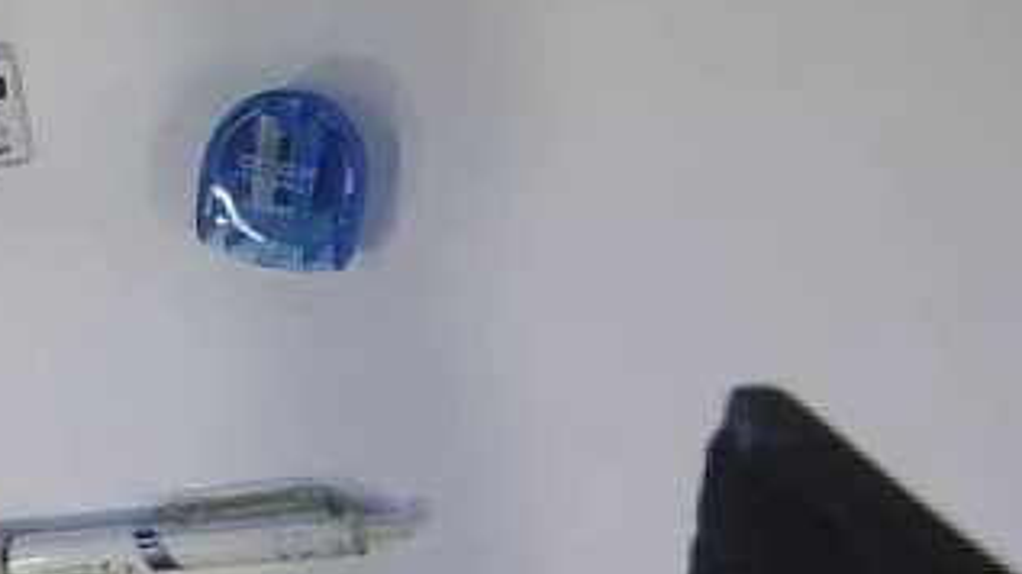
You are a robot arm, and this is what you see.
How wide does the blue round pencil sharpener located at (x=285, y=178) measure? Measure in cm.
3.7 cm.
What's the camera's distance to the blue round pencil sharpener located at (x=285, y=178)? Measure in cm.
34.9 cm.
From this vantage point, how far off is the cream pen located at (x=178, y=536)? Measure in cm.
36.3 cm.
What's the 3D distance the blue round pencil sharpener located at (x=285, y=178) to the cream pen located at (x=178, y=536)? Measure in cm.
8.8 cm.
